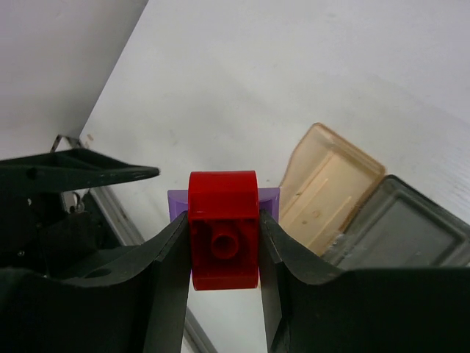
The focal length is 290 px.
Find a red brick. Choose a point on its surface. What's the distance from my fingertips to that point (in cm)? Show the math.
Where the fingertips would meet: pixel (226, 216), depth ≈ 14.9 cm
Red brick: pixel (224, 221), depth ≈ 13.1 cm
Ahead = object depth - fingertip depth = 13.1 - 14.9 = -1.8 cm
Right of the fingertips ≈ 0.0 cm
Down from the fingertips ≈ 0.0 cm
Straight-line distance = √(ahead² + right² + down²) = √((-1.8)² + 0.0² + 0.0²) = 1.8 cm
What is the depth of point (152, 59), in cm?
54.1
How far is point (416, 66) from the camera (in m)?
0.287
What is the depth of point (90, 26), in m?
0.619
